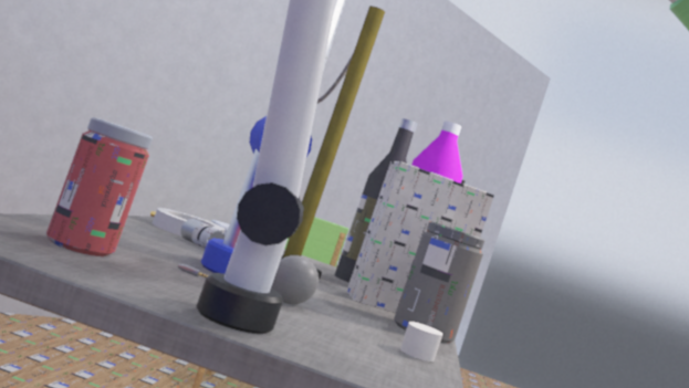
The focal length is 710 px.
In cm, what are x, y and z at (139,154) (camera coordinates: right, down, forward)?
(-21.2, -4.2, 76.2)

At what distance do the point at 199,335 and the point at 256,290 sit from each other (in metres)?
0.070

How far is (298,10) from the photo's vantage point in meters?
0.653

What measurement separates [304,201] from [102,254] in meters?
0.419

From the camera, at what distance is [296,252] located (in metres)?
1.134

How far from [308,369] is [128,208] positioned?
29.8 cm

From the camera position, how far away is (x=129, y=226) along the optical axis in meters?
1.050

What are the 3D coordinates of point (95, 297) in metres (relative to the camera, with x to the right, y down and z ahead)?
(-0.208, 0.087, 0.620)

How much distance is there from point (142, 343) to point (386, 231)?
491mm

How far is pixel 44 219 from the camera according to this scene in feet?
2.883

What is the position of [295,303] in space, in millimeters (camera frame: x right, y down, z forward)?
(-56, 127, 838)

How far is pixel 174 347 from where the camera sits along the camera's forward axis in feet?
2.000

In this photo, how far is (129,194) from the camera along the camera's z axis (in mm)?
768

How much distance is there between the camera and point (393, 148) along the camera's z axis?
1.254 metres

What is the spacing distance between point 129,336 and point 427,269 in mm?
420

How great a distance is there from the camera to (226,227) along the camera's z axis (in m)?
1.315

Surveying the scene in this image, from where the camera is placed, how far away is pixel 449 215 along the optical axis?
1.056 meters
